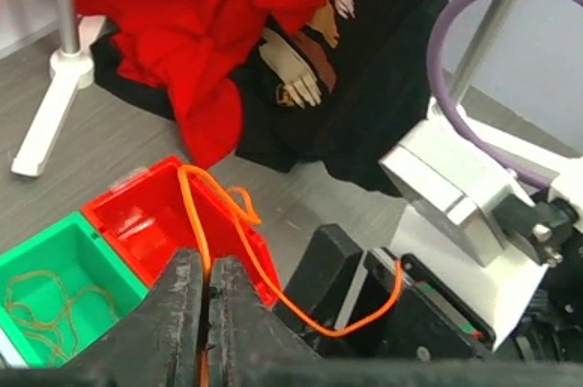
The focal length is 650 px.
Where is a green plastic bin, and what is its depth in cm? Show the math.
Position in the image: (50, 329)
Opposite edges: (1, 328), (113, 250)
Span in pixels = √((113 - 1)² + (328 - 250)²) = 136 px
Real span ≈ 12.0 cm
Distance = focal length × real span / span in pixels = 650 × 12.0 / 136 = 57.4 cm
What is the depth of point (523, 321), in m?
0.273
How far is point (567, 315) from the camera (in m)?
0.268
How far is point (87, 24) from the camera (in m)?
0.882
